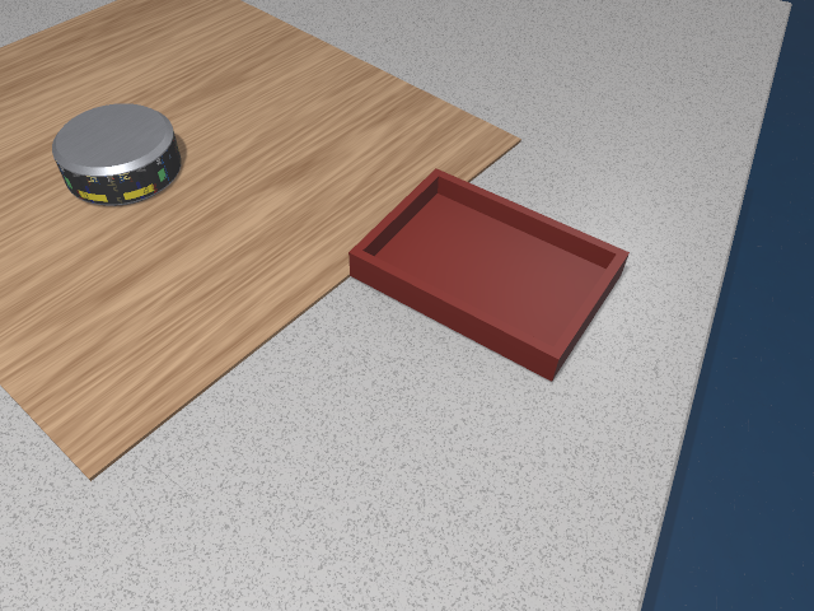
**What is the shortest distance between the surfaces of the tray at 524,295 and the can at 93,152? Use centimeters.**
16.3 cm

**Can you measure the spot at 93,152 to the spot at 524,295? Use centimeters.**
31.7 cm

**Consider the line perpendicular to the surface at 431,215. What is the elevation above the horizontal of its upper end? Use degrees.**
90 degrees

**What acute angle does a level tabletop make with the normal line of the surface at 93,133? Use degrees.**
90 degrees

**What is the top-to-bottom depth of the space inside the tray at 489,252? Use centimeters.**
1.6 cm

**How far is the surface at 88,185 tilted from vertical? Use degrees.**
0 degrees

